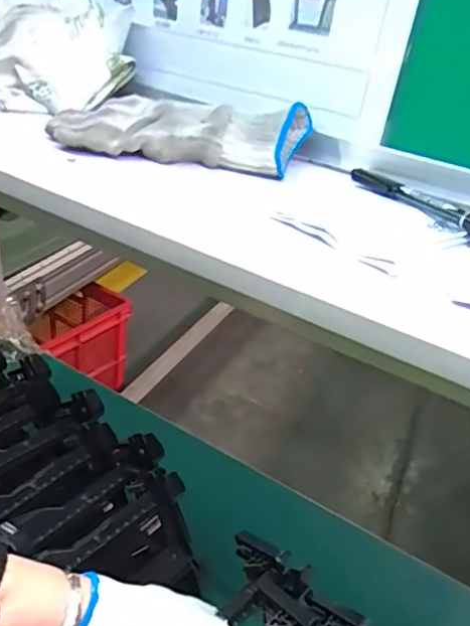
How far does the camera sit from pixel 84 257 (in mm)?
1182

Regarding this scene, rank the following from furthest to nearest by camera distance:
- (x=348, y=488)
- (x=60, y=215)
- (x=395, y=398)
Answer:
(x=395, y=398) > (x=348, y=488) > (x=60, y=215)

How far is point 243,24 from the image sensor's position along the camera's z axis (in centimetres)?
48.4

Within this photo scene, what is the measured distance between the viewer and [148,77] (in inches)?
21.06

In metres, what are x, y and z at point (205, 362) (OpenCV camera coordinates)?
(-0.121, 0.209, 2.308)

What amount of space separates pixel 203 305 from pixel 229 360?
0.249 m

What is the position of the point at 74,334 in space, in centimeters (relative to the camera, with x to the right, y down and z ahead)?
(-43.3, 6.1, 151.5)

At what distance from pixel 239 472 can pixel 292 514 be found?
0.082 metres

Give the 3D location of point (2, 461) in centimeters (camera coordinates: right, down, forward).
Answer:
(-21.4, 13.7, 49.8)

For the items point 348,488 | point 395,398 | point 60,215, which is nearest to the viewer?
point 60,215

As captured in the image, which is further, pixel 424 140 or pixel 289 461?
pixel 289 461

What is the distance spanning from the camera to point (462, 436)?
188.4cm

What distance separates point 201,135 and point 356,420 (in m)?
1.780

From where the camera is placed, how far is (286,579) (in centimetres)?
41.3

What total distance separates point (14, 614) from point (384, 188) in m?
0.369

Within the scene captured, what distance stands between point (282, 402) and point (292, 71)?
183.3cm

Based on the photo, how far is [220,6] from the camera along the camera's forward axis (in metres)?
0.489

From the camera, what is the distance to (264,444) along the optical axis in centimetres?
205.9

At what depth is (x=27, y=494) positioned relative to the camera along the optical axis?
1.549ft

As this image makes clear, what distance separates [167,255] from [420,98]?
0.230 meters

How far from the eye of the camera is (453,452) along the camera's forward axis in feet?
6.180

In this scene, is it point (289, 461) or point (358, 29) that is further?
point (289, 461)

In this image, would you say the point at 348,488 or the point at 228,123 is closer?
the point at 228,123
